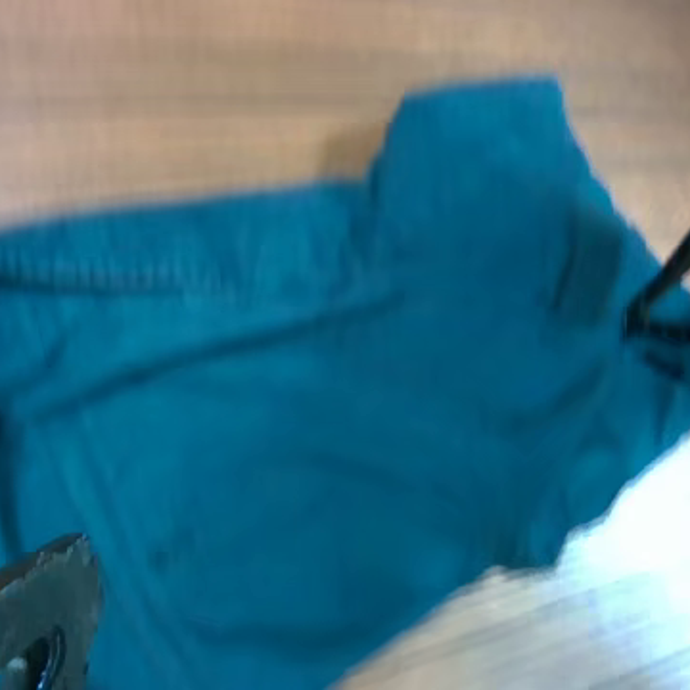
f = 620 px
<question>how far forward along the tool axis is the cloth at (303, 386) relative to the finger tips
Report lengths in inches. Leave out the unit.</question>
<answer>8.1</answer>
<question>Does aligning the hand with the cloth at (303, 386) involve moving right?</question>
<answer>no</answer>
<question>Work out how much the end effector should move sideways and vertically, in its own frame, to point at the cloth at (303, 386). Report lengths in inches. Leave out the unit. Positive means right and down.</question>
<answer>(-2.0, 3.4)</answer>
